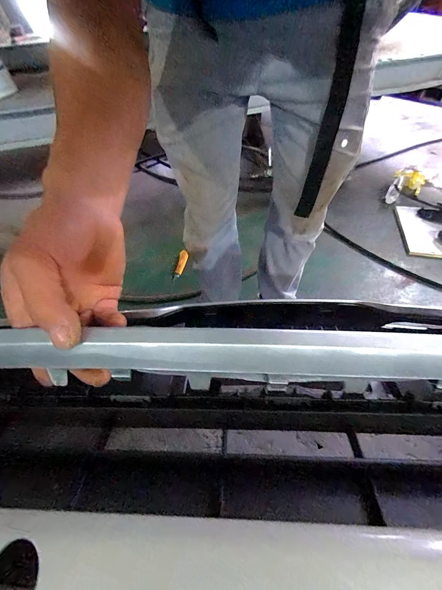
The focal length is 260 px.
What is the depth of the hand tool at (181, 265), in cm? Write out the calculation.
Opposite edges: (184, 250), (173, 281)
Actual span across the view ≈ 13.5 cm
Apparent span = √((184 − 173)² + (281 − 250)²) = 33 px
Distance from the camera = focal length × actual span ÷ apparent span = 260 × 13.5 ÷ 33 = 106.4 cm
